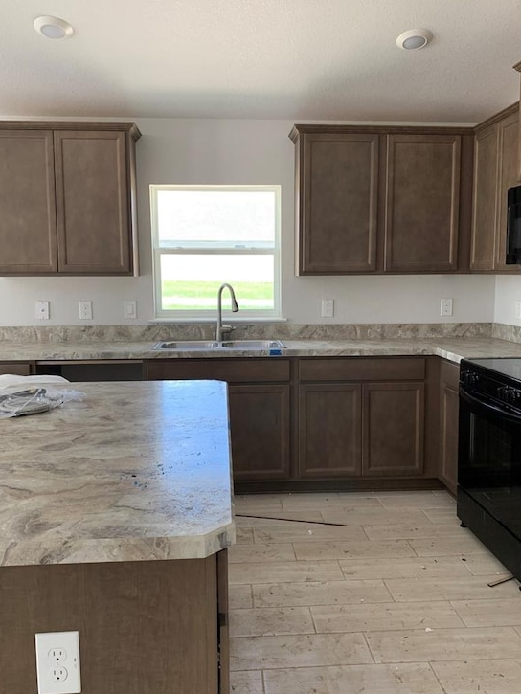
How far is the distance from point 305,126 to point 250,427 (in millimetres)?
1964

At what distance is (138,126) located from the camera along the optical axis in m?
3.72

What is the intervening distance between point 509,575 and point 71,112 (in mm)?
3761

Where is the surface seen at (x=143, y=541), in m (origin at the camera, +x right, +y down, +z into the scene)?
(-0.19, 0.32, 0.89)

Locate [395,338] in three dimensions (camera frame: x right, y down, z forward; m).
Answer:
(0.99, -0.06, 3.90)

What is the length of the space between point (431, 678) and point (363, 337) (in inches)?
93.7

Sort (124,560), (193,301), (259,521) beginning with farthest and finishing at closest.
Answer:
(193,301), (259,521), (124,560)

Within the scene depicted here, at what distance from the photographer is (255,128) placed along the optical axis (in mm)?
3753

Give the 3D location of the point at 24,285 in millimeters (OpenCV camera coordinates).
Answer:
(-1665, -433, 3757)

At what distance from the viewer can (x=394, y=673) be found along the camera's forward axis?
6.15 ft

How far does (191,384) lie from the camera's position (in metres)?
2.24

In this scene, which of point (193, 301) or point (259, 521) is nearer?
point (259, 521)

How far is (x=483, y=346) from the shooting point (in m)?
3.45

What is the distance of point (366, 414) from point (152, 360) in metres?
1.39

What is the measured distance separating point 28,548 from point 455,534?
8.46 feet

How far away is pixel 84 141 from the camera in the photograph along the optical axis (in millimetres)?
3354

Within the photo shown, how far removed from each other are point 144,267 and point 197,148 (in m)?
0.92

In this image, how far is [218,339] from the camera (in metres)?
3.67

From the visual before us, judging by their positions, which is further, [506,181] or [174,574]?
[506,181]

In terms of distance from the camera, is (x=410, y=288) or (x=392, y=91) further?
(x=410, y=288)

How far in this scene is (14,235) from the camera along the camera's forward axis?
3406mm

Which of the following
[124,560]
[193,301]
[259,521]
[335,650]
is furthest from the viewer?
[193,301]

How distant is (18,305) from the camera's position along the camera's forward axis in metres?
3.78
